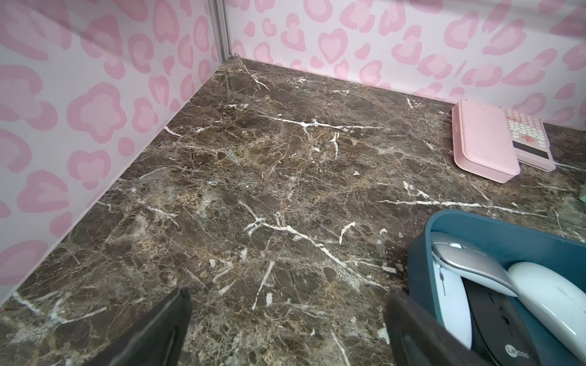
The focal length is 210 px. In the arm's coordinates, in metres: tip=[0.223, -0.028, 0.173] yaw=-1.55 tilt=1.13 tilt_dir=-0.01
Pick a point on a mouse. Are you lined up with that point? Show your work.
Mouse: at (458, 256)
Spot straight below the gripper: (275, 329)
Offset right in the image ≈ 0.206 m
Offset up in the image ≈ 0.062 m
Image right, in the arm's axes = (cos(yaw), sin(yaw)) = (cos(-1.55), sin(-1.55)) = (0.021, -1.000)
Image up, in the arm's axes = (-sin(yaw), cos(yaw)) = (1.000, 0.021)
Move = offset right * image right + offset up * image up = 0.206 * (0.021, -1.000) + 0.062 * (1.000, 0.021) = (0.066, -0.205) m
Target = tip + move = (0.223, -0.028) + (0.066, -0.205) = (0.289, -0.233) m
Distance to move = sqrt(0.066^2 + (-0.205)^2) = 0.215 m
Lined up (within 0.02 m)? 0.215 >= 0.02, so no
